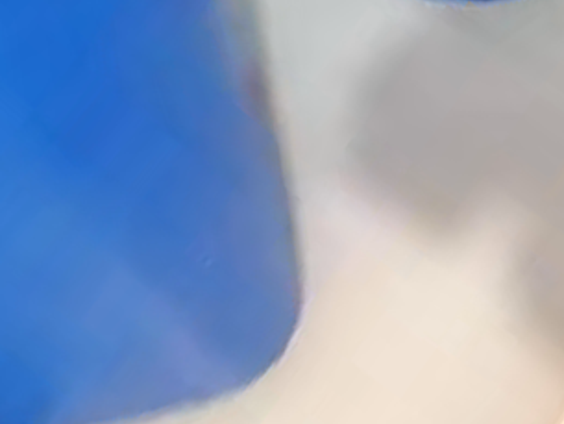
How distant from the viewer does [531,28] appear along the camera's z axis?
0.58 meters

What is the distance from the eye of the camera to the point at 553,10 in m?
0.58

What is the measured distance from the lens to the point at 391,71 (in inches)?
23.59

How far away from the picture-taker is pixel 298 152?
0.61 m

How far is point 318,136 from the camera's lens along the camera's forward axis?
23.87 inches

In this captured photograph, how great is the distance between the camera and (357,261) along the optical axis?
57.5 centimetres

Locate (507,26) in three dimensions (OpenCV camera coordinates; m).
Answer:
(0.108, -0.089, 0.588)

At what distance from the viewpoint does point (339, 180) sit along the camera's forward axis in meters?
0.59

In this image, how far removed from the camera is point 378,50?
0.61 meters

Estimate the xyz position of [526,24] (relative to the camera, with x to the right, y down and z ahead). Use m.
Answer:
(0.117, -0.090, 0.586)

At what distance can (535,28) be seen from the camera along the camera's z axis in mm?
585
